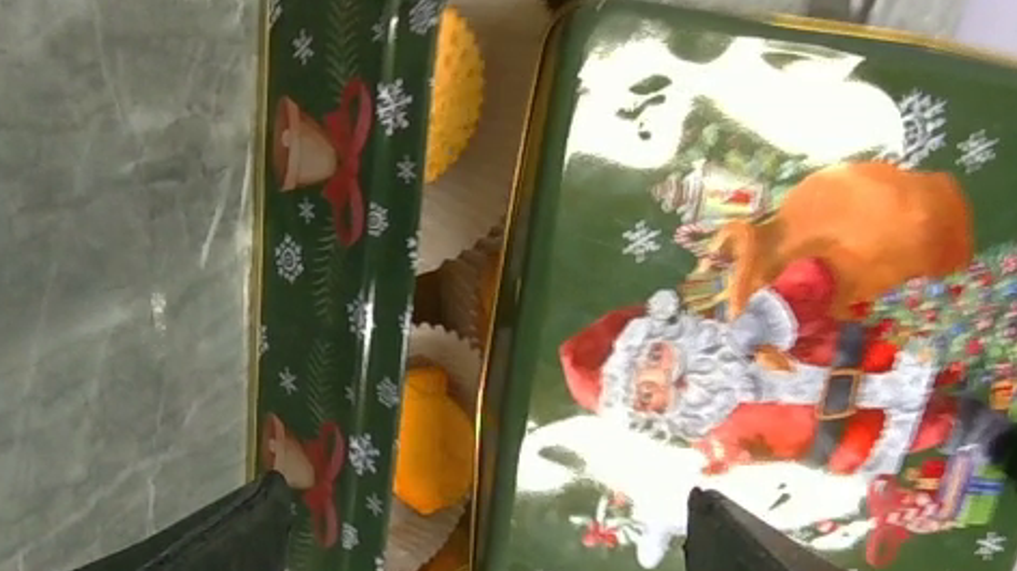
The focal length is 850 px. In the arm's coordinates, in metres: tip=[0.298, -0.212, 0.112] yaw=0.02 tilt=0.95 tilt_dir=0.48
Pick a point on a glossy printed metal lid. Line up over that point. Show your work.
Glossy printed metal lid: pixel (824, 311)
Spot straight below the gripper: (170, 342)
Error right in the image ≈ 0.113 m
Error up in the image ≈ 0.005 m
Image right, in the arm's axes = (cos(yaw), sin(yaw)) = (cos(0.02), sin(0.02)) = (1.000, 0.020)
Image up, in the arm's axes = (-sin(yaw), cos(yaw)) = (-0.020, 1.000)
Move = error right · image right + error up · image up = 0.113 · (1.000, 0.020) + 0.005 · (-0.020, 1.000) = (0.113, 0.007) m
Goal = tip + move = (0.298, -0.212) + (0.113, 0.007) = (0.411, -0.205) m
Length of the move = √(0.113² + 0.007²) = 0.113 m
Lined up before moving (within 0.02 m)? 0.113 ≥ 0.02, so no
